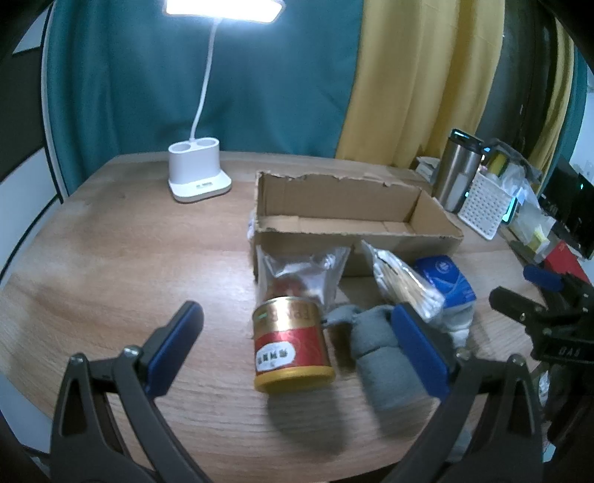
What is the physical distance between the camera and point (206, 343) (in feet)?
0.57

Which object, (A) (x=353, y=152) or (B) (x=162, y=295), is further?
(A) (x=353, y=152)

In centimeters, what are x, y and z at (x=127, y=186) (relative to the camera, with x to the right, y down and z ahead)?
(-32.4, -10.6, 34.0)

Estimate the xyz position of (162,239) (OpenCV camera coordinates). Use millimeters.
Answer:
(-173, -4, 259)

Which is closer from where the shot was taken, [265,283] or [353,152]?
[265,283]

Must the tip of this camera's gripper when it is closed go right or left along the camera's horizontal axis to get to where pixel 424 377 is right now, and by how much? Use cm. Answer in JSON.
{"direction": "right", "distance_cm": 5.1}

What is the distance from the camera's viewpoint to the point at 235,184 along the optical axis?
38.2 cm

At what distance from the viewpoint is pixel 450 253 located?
0.799 feet

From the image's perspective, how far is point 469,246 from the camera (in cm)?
33.7

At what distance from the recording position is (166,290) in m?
0.21

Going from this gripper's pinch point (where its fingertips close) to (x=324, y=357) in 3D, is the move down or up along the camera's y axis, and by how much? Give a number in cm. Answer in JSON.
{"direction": "down", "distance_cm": 4.1}

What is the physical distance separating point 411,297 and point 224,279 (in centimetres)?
18.1

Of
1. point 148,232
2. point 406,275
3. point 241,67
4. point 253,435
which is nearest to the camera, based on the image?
point 253,435

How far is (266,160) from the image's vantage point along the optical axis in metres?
0.49

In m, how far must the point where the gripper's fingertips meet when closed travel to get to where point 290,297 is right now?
0.04

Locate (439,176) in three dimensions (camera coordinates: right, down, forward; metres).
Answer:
(0.310, -0.142, 0.411)

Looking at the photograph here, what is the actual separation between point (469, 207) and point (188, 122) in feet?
2.13

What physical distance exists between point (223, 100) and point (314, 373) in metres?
0.52

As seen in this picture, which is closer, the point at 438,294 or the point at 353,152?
the point at 438,294

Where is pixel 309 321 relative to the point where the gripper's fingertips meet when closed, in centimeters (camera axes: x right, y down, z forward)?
(1.0, 2.1, 2.3)

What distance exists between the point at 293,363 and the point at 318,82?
507 millimetres

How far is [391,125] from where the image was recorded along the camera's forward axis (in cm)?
47.6

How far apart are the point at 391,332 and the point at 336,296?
0.08 meters

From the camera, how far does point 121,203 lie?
11.94 inches

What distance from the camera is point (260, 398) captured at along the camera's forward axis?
14.7cm

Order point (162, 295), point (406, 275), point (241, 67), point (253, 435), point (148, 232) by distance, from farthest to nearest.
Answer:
point (241, 67), point (148, 232), point (162, 295), point (406, 275), point (253, 435)

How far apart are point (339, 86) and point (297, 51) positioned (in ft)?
0.40
